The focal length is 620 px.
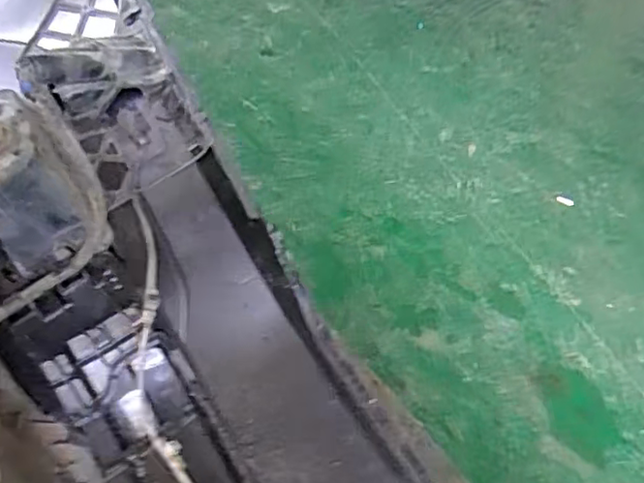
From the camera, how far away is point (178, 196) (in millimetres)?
801

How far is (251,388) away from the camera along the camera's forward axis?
761 millimetres

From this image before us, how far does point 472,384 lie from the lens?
40.94 inches

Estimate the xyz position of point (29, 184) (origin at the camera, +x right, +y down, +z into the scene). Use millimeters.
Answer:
(-307, -60, 627)

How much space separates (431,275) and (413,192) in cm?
30.3

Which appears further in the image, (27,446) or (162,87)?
(162,87)

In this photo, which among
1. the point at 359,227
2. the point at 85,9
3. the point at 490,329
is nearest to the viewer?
the point at 85,9

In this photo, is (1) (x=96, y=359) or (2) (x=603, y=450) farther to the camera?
(2) (x=603, y=450)

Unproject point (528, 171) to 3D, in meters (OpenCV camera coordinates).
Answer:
(0.528, -0.183, 1.657)

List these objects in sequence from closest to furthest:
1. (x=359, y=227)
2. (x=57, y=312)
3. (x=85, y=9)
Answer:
(x=57, y=312) → (x=85, y=9) → (x=359, y=227)

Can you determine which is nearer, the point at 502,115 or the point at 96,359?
the point at 96,359

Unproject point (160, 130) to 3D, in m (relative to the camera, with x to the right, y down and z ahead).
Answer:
(-0.216, -0.148, 0.806)

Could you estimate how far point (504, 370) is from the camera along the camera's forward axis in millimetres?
1076

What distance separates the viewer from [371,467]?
69.1cm

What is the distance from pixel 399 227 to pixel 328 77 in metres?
0.86

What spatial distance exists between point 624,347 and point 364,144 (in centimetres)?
77.2

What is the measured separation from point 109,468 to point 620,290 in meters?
1.05

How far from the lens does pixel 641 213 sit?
1.57 m

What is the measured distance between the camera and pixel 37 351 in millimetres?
687

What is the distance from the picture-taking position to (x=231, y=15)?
7.556ft

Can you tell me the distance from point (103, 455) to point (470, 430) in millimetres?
538

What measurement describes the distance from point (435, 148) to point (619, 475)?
94.5 centimetres

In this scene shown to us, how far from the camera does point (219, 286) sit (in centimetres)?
79.4
